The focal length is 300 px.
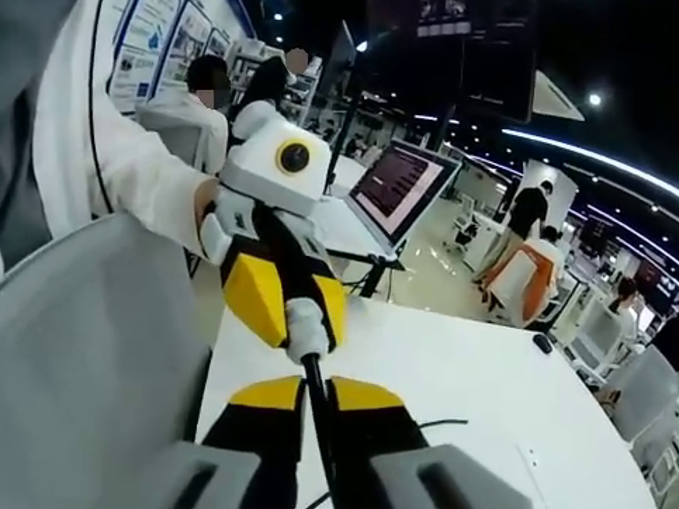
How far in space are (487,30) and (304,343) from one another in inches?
23.07

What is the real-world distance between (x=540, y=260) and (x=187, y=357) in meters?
2.561

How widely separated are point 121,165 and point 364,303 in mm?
595

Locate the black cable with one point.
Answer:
(314, 384)

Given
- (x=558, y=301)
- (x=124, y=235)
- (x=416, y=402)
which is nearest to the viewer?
(x=124, y=235)

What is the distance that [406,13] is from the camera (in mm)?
540

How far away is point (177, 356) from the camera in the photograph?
319 millimetres

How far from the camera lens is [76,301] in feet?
0.555

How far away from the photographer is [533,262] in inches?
83.43

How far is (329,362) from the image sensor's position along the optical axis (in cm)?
49.2

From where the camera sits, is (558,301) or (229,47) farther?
(229,47)

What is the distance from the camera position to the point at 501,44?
1.184 ft

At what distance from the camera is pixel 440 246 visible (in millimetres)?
4387

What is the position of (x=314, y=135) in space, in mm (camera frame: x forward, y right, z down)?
(208, -18, -89)

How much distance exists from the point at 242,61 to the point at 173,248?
3.920 metres

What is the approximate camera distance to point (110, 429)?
17.7 cm

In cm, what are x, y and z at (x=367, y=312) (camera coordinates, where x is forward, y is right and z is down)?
(68.1, 6.6, 13.6)

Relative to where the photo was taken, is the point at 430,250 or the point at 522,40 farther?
the point at 430,250
